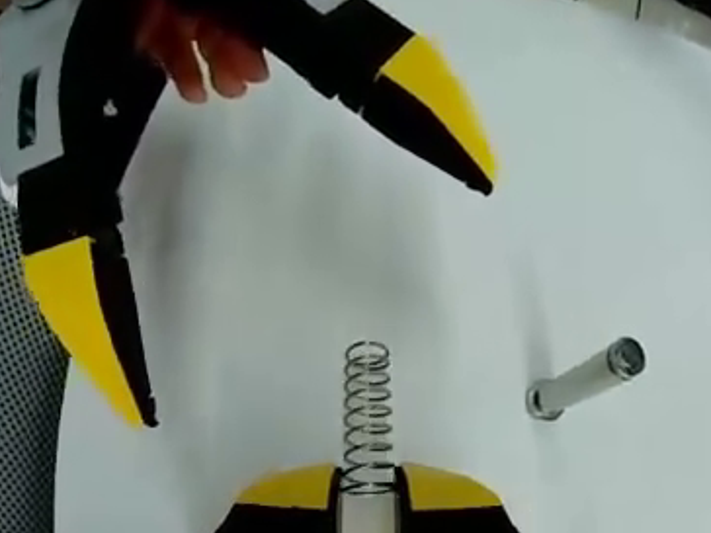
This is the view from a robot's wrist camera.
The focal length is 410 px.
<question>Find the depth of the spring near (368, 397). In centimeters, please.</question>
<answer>14.5</answer>
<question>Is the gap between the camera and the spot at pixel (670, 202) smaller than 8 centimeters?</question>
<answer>No.</answer>
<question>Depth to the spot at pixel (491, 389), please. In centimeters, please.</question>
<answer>14.6</answer>
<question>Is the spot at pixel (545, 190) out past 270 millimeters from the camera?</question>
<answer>No.</answer>
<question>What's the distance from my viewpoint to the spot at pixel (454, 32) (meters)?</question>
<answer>0.276</answer>
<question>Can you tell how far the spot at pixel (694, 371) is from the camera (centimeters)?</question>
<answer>14.6</answer>
